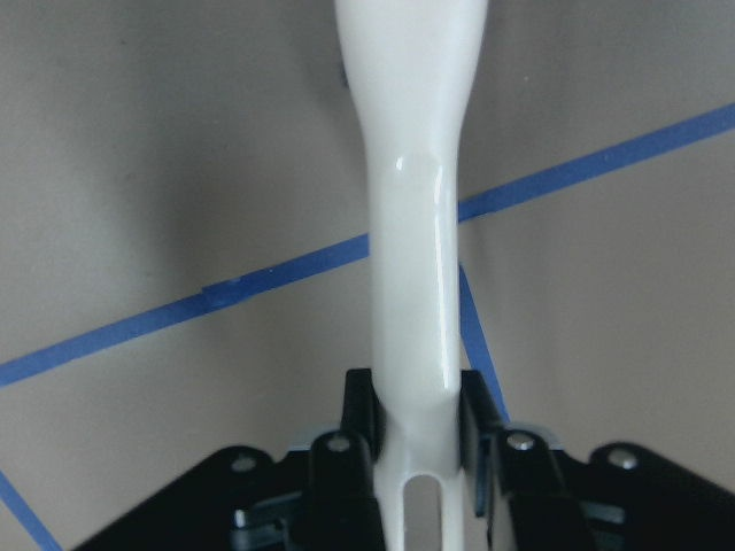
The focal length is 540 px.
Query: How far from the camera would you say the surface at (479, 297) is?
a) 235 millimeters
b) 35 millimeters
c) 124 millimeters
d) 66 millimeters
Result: a
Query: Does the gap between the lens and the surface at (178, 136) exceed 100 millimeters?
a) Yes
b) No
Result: a
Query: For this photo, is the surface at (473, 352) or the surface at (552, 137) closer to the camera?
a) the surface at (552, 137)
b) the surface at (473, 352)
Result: a
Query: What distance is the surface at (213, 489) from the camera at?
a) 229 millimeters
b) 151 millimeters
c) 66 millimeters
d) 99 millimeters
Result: d
